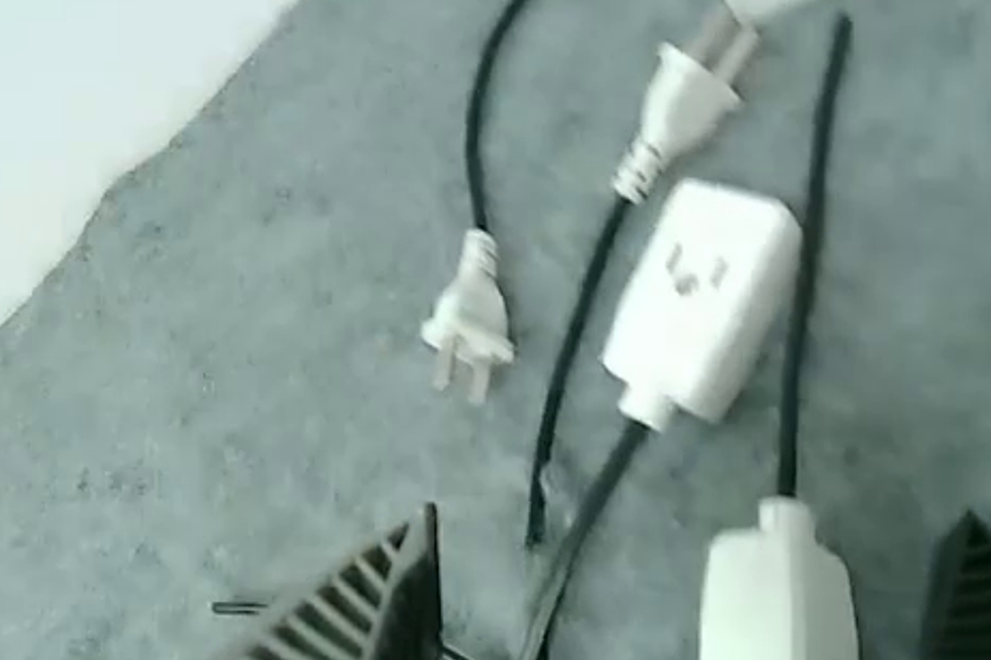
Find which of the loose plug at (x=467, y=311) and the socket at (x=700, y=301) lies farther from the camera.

The loose plug

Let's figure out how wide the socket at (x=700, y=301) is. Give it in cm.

3.4 cm

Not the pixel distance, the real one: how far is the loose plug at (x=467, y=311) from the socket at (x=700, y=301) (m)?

0.072 m

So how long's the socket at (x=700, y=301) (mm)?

50 mm

